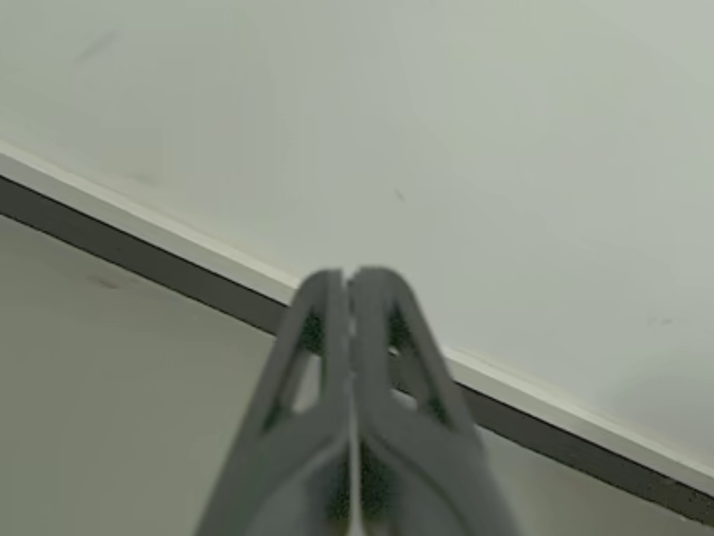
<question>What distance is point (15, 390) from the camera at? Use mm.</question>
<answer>Approx. 669 mm.</answer>
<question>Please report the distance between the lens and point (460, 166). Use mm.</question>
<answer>Approx. 745 mm.</answer>
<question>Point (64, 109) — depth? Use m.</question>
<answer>Approx. 0.722 m.</answer>
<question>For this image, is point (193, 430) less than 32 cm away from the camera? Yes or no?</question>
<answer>No.</answer>
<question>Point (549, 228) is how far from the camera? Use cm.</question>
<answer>Approx. 77.8 cm.</answer>
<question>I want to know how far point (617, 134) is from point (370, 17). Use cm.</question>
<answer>Approx. 22.5 cm.</answer>
